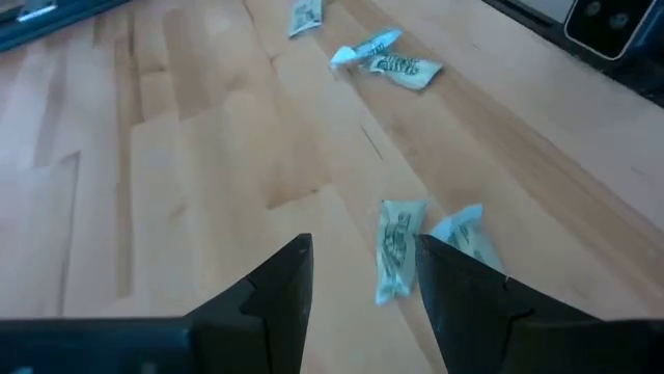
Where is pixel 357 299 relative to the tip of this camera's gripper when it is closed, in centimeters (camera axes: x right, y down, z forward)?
(0.1, 3.4, 5.3)

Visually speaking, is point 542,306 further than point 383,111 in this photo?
No

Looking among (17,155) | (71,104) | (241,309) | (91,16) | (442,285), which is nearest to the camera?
(241,309)

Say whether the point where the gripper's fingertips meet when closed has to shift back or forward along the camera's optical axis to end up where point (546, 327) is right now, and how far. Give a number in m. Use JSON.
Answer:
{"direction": "back", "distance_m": 0.058}

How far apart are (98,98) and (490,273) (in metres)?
0.372

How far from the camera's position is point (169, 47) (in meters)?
0.347

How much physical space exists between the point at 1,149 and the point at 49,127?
0.044m

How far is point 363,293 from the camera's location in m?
0.164

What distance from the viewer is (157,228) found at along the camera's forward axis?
0.214m

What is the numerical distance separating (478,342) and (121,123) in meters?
0.317

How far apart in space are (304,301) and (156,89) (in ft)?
0.962

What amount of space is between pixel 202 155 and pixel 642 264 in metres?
0.257

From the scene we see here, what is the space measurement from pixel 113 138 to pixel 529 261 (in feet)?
1.016

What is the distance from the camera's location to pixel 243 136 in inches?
9.70

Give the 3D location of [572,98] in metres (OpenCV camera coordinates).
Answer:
(0.146, -0.057, 0.205)

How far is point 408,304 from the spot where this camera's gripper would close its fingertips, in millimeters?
63

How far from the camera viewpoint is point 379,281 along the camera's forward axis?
6.47 inches

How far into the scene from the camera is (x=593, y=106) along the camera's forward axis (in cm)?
19.9

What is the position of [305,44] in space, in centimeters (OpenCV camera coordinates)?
(-2.6, -13.0, 29.9)

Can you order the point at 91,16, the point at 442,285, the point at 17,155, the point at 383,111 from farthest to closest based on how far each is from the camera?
the point at 91,16, the point at 17,155, the point at 383,111, the point at 442,285

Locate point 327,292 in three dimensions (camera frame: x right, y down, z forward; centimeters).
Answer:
(-0.4, 5.1, 16.8)

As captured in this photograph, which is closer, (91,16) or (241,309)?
(241,309)

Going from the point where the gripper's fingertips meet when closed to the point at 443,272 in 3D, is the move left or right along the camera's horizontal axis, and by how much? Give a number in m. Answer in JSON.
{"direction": "right", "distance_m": 0.017}

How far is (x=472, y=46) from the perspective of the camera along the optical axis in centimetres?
25.2

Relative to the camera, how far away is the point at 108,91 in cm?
32.1

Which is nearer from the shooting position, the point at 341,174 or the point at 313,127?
the point at 341,174

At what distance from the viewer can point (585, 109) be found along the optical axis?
0.652ft
